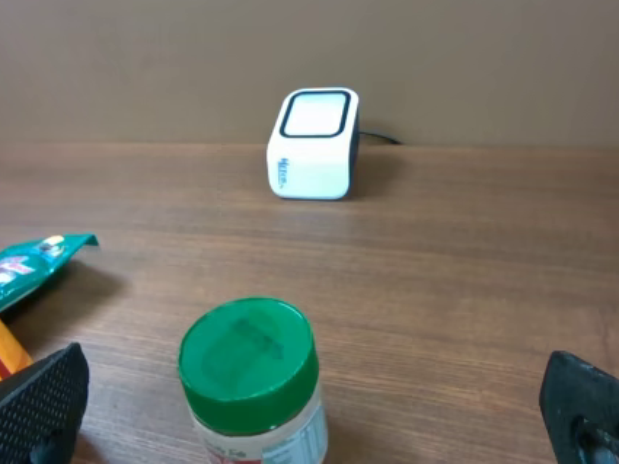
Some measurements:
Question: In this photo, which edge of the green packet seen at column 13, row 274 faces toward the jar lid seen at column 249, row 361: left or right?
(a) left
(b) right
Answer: (b)

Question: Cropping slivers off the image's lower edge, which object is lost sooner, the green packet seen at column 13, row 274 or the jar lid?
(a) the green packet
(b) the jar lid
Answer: (b)

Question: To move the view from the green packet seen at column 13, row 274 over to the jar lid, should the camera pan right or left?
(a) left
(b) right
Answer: (b)

